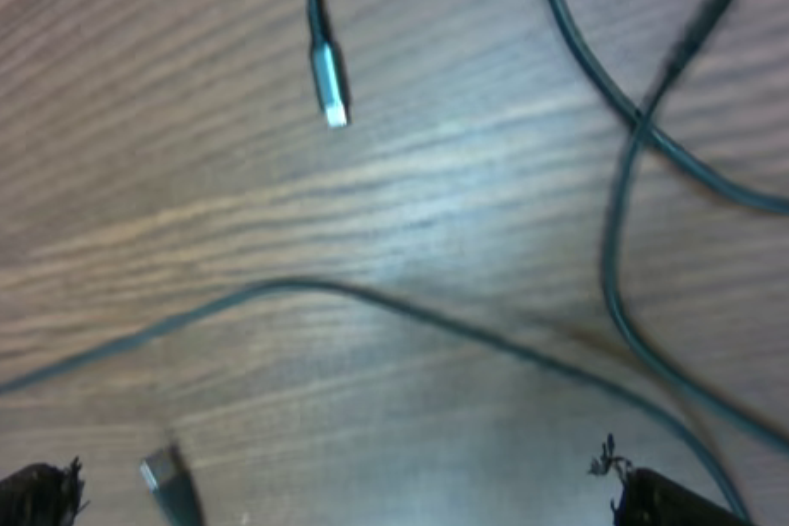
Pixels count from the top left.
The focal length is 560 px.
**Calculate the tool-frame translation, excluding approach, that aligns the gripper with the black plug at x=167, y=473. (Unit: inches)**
left 3.4, then down 4.4

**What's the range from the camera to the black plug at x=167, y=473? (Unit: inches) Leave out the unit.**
10.1

